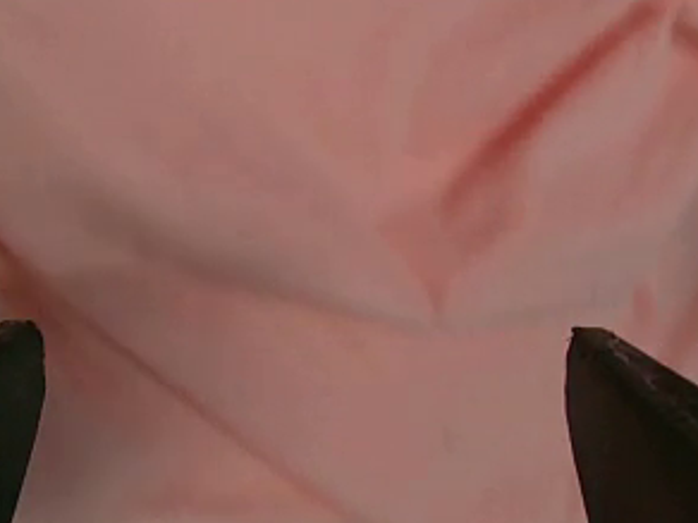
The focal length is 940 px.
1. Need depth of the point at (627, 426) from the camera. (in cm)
around 11.8 centimetres
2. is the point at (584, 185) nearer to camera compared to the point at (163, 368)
no
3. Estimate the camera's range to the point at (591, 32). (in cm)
around 32.5 centimetres
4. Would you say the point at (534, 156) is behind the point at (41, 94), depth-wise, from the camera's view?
yes
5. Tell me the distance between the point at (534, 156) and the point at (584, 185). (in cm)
around 3.1 centimetres
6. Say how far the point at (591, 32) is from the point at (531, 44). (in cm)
around 2.9 centimetres
